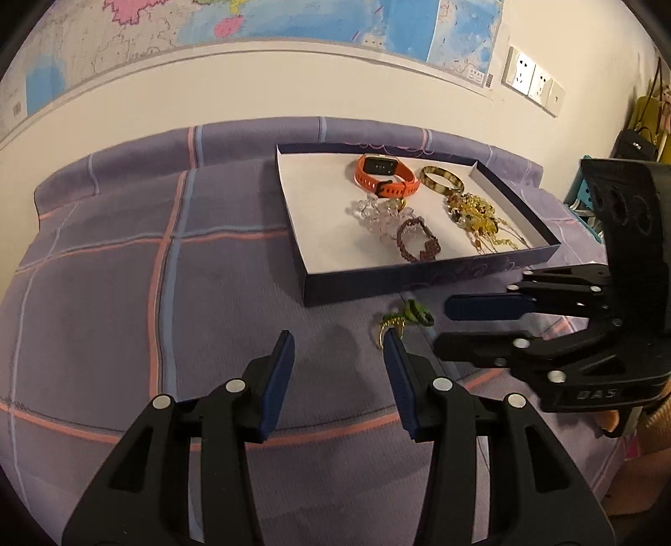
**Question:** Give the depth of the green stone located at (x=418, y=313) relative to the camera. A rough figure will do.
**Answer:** 0.16 m

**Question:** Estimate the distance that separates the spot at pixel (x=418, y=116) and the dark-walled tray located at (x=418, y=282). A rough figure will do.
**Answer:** 0.31 m

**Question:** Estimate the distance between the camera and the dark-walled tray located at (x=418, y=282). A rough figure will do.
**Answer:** 0.17 m

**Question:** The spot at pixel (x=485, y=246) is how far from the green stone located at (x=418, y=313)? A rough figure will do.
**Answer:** 0.13 m

